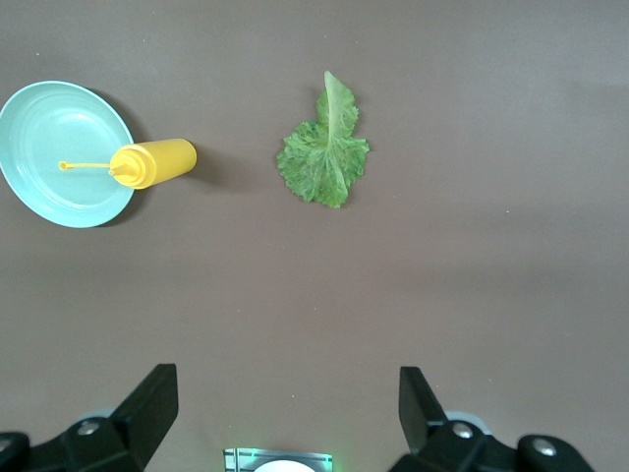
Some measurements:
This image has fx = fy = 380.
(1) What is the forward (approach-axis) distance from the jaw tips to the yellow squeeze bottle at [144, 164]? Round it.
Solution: 25 centimetres
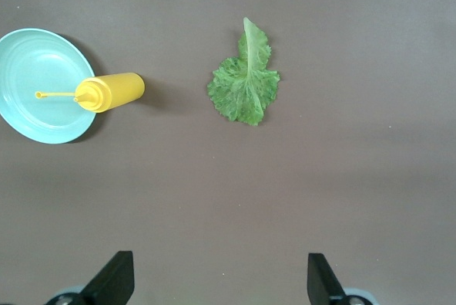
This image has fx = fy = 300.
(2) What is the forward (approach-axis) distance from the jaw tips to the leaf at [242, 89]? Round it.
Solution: 37 centimetres
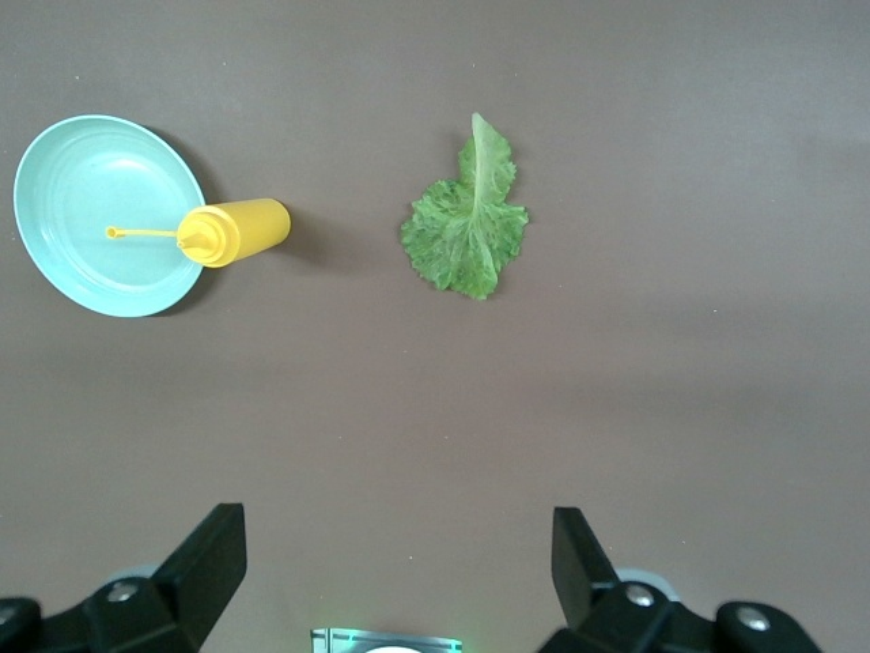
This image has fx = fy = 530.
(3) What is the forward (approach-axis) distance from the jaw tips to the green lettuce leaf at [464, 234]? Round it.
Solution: 37 centimetres
